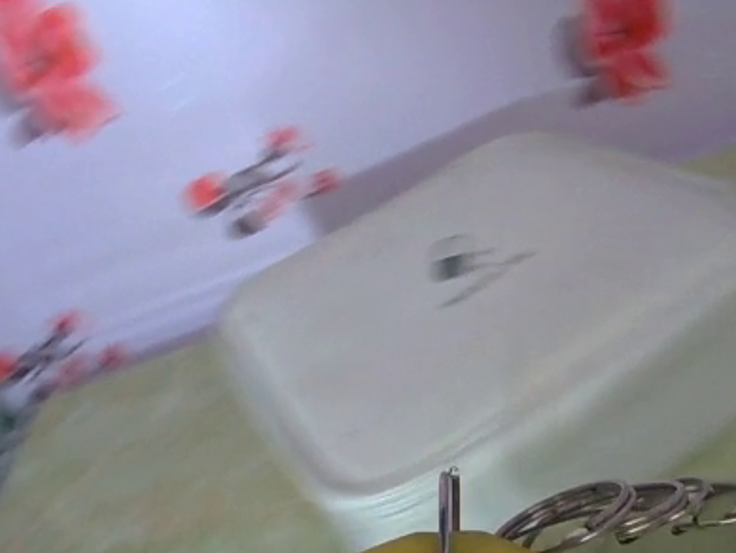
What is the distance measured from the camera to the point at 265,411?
1.179 feet

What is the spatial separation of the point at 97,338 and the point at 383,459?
0.432 m

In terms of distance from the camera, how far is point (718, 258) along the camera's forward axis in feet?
1.074

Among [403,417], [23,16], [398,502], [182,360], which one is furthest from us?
[182,360]

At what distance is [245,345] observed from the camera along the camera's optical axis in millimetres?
407

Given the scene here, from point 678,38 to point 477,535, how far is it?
568 mm

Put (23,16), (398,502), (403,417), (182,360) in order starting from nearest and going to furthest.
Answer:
(398,502), (403,417), (23,16), (182,360)

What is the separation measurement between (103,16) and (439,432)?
0.398 m

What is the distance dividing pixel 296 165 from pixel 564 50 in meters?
0.226

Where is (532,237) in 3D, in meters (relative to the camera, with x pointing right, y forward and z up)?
(0.088, 0.391, 0.021)

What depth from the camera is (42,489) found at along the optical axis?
0.538 m

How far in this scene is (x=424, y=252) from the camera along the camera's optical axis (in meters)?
0.417

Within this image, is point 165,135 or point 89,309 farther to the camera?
point 89,309

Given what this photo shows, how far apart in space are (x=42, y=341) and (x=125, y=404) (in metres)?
0.123

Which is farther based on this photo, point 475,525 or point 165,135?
point 165,135

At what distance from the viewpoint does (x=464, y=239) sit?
41.3cm

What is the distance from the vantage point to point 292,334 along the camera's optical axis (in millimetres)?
399

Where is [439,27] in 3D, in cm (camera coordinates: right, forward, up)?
(5.4, 54.8, 18.3)

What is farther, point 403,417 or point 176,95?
point 176,95

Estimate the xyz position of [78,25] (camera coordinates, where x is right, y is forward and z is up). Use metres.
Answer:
(-0.199, 0.536, 0.173)

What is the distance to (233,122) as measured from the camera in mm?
575

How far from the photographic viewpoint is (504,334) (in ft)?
1.106

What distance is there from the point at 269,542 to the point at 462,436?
0.564ft
